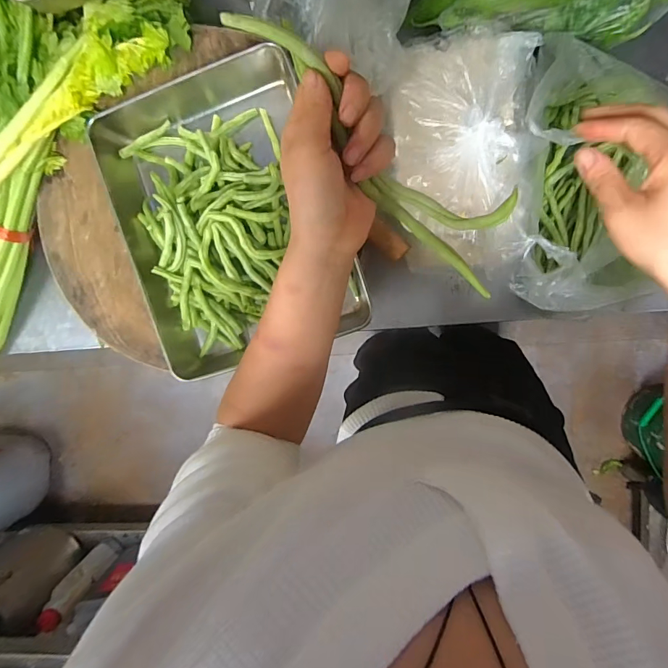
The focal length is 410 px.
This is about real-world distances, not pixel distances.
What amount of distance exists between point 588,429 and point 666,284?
3.970ft

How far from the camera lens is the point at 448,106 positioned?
0.48m

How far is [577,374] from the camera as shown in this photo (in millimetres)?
1286

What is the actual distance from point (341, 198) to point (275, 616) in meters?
0.25

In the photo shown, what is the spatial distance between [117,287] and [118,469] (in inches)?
43.09

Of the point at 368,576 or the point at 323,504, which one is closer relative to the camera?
the point at 368,576

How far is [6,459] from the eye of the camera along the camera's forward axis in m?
1.41

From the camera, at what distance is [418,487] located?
25.9 centimetres

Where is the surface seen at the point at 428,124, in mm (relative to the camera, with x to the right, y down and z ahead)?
(119, -262, 491)

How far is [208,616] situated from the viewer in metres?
0.21

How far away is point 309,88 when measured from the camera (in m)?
0.27

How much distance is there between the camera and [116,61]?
526 millimetres

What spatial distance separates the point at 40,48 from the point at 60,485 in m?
1.47

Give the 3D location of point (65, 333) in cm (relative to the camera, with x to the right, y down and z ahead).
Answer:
(-43.9, -0.4, 72.4)

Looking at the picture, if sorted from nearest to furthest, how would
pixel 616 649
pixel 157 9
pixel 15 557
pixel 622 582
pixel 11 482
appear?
pixel 616 649 < pixel 622 582 < pixel 157 9 < pixel 15 557 < pixel 11 482

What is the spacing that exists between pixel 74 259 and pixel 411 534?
594 mm

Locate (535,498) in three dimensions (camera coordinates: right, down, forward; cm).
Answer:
(13.5, 10.8, 27.1)

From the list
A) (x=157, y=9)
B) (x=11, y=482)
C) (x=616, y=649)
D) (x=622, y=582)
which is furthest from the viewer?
(x=11, y=482)

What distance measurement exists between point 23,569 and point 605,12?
5.776 ft

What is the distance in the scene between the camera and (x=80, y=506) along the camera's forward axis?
152.6 cm

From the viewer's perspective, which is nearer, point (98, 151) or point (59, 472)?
point (98, 151)

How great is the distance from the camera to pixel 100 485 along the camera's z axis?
1.52 m

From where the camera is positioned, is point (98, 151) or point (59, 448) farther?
point (59, 448)
